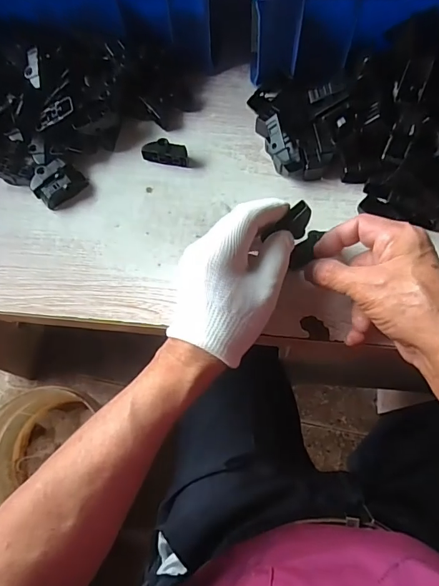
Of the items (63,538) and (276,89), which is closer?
(63,538)

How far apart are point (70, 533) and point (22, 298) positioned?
0.204 meters

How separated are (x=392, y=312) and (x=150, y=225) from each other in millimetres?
233

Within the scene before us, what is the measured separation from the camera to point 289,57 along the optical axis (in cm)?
42.0

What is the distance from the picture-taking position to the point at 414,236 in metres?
0.307

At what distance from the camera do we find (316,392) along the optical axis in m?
1.102

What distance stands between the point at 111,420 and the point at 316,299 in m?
0.200

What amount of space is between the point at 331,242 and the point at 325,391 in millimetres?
821

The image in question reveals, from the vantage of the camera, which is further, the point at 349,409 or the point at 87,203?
the point at 349,409

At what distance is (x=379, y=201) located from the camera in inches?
15.39

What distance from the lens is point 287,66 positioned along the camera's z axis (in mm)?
427

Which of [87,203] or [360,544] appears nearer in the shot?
[360,544]

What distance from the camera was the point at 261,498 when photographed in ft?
1.436

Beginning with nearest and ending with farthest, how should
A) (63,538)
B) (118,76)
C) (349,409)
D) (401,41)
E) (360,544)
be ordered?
(63,538) < (360,544) < (401,41) < (118,76) < (349,409)

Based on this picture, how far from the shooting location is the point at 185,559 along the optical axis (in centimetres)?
41.9

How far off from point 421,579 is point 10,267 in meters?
0.412

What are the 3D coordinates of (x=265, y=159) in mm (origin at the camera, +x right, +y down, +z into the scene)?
(47, -136, 433)

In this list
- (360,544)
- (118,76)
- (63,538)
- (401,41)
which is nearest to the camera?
(63,538)

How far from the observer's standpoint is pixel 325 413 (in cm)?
108.0

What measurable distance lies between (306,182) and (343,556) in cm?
32.3

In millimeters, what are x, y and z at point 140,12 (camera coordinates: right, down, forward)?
(-75, -266, 403)

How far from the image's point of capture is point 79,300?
38.7 cm

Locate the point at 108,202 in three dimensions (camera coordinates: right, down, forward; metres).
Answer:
(-0.110, -0.090, 0.421)
